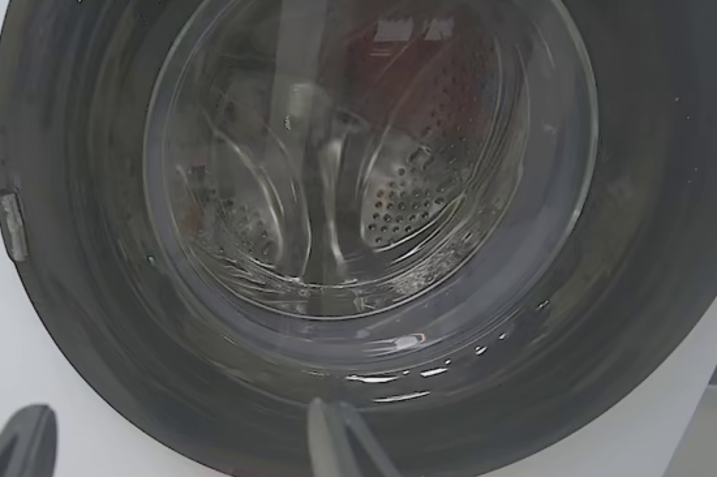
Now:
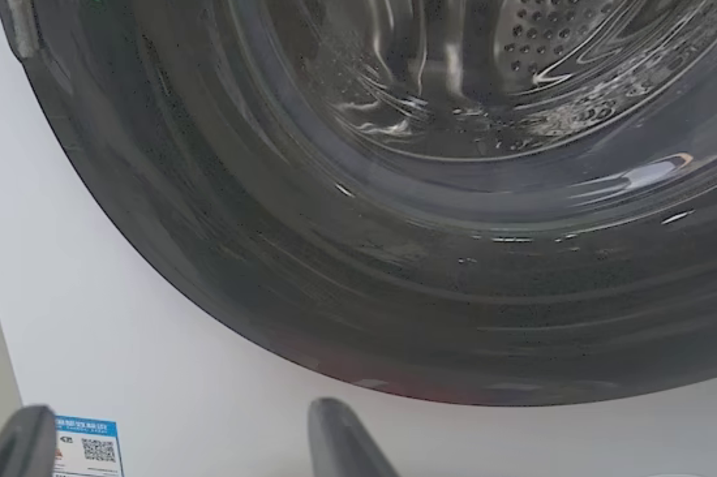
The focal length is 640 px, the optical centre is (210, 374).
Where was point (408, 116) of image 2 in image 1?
[294, 289]
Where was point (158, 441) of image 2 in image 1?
out of view
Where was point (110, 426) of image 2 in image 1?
out of view
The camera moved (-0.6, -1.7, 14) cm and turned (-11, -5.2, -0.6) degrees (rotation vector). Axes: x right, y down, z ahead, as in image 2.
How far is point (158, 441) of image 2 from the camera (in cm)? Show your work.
In image 1: out of view, so can't triangulate
Depth ≈ 51.1 cm
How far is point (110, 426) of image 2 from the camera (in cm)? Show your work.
In image 1: out of view, so can't triangulate
Depth ≈ 50.8 cm
